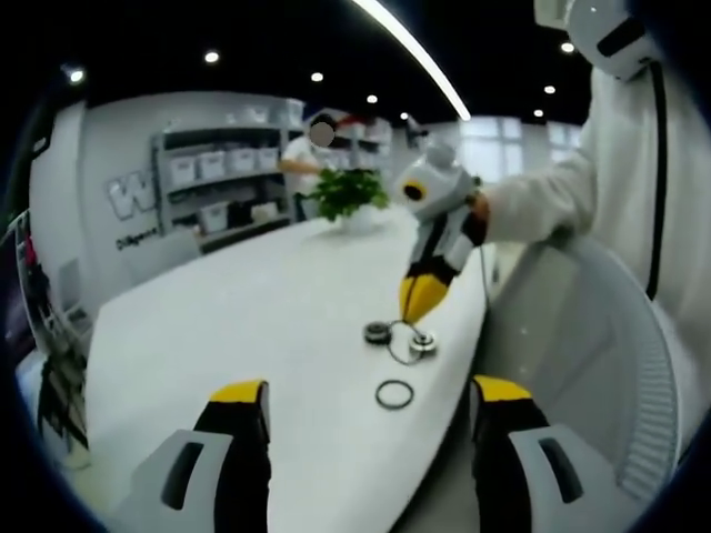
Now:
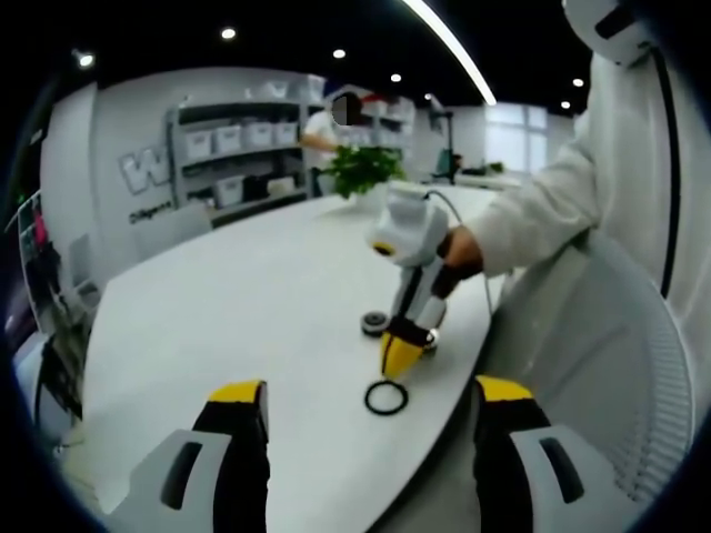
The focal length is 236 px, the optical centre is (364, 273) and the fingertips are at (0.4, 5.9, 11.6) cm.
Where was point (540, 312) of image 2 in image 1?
[528, 318]
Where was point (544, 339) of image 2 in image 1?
[535, 345]
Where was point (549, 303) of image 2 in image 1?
[537, 307]
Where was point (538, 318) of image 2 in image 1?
[526, 324]
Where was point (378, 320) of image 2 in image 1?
[381, 329]
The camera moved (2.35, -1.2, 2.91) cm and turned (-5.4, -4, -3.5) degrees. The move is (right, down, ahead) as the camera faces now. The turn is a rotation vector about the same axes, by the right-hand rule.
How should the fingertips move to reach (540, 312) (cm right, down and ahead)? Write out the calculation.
Same point in image 1: (528, 318)
Lens distortion: too large to triangulate
Estimated depth ≈ 24.1 cm
Right of the camera ≈ 22.7 cm
Down from the camera ≈ 5.1 cm
Offset = (right, down, depth) − fingertips = (22.7, 5.1, 24.1) − (0.4, 5.9, 11.6) = (22.3, -0.8, 12.5) cm
Between the fingers? no
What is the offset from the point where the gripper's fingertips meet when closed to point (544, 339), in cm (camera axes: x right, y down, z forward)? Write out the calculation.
Same point in image 1: (535, 345)
Lens distortion: too large to triangulate
Estimated depth ≈ 20.2 cm
Right of the camera ≈ 20.3 cm
Down from the camera ≈ 7.5 cm
Offset = (right, down, depth) − fingertips = (20.3, 7.5, 20.2) − (0.4, 5.9, 11.6) = (19.9, 1.6, 8.6) cm
Between the fingers? no
